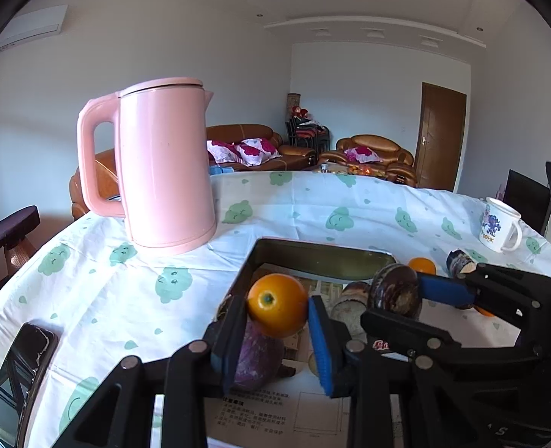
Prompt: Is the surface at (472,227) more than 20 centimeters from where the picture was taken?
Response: yep

